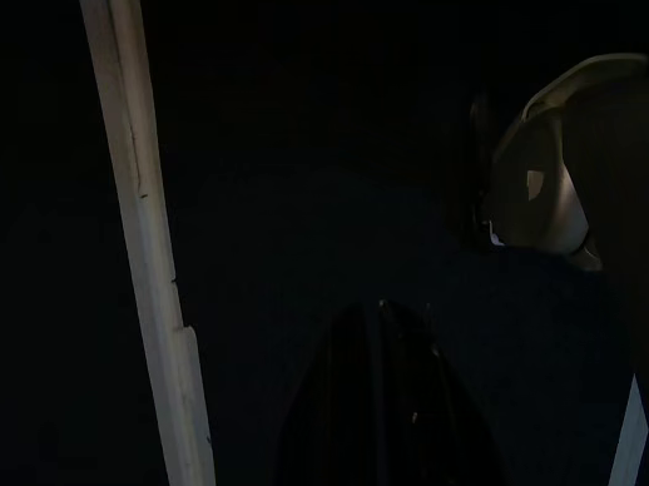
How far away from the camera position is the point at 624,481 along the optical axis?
670mm

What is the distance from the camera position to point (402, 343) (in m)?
0.081

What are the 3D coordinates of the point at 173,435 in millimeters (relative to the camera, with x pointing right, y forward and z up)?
(-226, 761, -289)

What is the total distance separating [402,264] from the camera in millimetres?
603

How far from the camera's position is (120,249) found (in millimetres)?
653

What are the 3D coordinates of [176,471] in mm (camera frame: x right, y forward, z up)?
(-232, 791, -358)

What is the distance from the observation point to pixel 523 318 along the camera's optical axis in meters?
0.606

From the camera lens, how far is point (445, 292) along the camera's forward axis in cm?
60.7

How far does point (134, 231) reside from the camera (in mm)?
637

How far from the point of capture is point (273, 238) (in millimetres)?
613

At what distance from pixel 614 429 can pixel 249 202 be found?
55.1 cm

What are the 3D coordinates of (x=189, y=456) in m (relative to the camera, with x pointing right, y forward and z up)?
(-0.205, 0.769, -0.325)

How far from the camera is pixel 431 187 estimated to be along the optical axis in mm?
572

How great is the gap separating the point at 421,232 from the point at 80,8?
17.50 inches

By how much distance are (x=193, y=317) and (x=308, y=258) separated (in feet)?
0.605

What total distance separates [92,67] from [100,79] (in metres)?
0.016

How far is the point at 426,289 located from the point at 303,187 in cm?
19.0

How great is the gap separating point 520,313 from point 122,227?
0.500 meters
